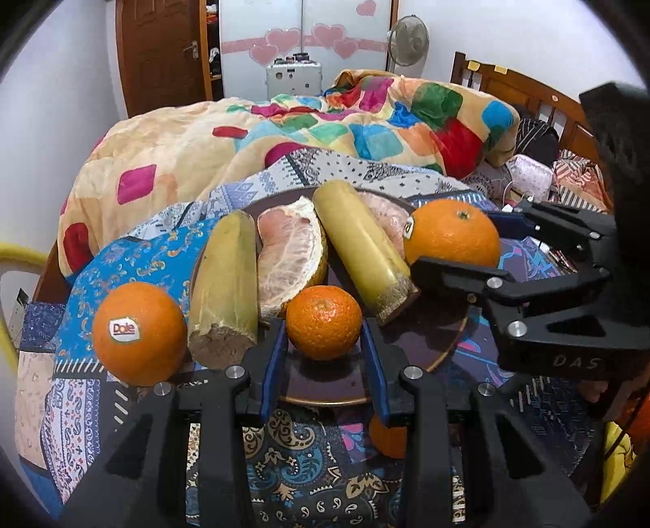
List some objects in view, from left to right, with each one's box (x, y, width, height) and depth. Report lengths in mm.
colorful patchwork blanket: [57, 70, 462, 210]; 378 mm
yellow-green sugarcane piece: [188, 211, 70, 158]; 97 mm
dark brown plate: [244, 187, 223, 220]; 135 mm
peeled pomelo wedge: [257, 197, 70, 124]; 160 mm
white case: [266, 61, 57, 39]; 1266 mm
yellow-green sugarcane piece: [312, 180, 106, 145]; 131 mm
peeled pomelo wedge: [358, 192, 51, 67]; 184 mm

